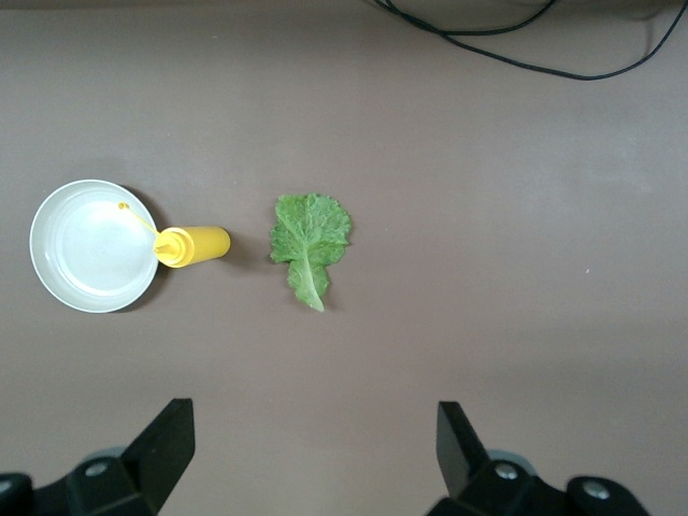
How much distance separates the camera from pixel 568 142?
58.5 centimetres

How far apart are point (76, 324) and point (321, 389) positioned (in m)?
0.40

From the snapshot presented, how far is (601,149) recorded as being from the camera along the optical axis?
58.4 centimetres

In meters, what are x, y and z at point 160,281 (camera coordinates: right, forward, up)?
(-0.285, 0.635, -0.032)

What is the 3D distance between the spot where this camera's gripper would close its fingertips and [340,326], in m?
0.46

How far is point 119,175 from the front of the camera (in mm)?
625

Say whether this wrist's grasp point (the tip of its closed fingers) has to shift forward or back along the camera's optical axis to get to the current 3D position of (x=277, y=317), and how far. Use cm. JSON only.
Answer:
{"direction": "forward", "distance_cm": 46.7}

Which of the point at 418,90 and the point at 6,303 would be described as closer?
the point at 418,90

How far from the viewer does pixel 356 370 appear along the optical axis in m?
0.63

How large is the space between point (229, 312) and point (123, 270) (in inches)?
6.84

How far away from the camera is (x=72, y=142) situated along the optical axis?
24.59 inches

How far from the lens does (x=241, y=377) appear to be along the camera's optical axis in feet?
2.10

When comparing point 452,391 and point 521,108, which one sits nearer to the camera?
point 521,108

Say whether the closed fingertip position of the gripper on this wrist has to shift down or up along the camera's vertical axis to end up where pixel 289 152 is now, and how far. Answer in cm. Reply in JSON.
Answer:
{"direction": "up", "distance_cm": 21.7}

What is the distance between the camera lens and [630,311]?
1.969 feet

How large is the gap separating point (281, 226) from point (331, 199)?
8.4 cm

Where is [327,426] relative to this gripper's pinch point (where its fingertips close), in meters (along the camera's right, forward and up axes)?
(-0.019, 0.476, -0.197)

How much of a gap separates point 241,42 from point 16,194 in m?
0.42

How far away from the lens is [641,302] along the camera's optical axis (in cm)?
59.8

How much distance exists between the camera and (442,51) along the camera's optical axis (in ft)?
1.92

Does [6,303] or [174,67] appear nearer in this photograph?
[174,67]

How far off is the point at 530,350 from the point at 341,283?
0.30m

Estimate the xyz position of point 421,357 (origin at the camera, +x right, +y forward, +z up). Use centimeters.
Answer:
(11.2, 62.2, -14.6)

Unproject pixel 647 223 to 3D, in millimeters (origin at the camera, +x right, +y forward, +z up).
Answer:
(429, 588, 53)

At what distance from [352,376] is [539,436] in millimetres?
296
